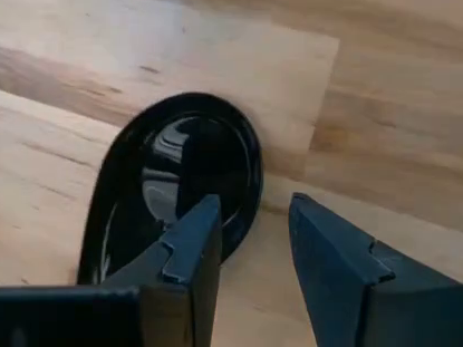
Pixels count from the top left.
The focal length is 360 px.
Prompt: What is the Euclidean distance from the gripper fingertips to the teardrop plate at (x=179, y=185)?
Response: 2.8 cm

